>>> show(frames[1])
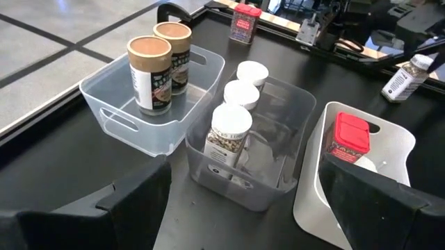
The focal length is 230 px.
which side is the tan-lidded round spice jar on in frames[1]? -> Left
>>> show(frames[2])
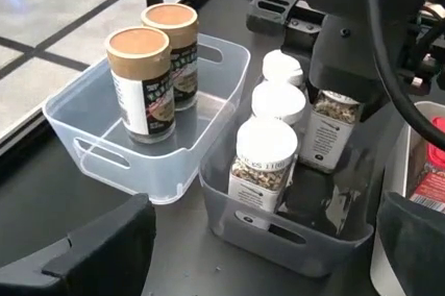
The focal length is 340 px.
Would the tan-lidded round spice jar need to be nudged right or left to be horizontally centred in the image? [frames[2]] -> Right
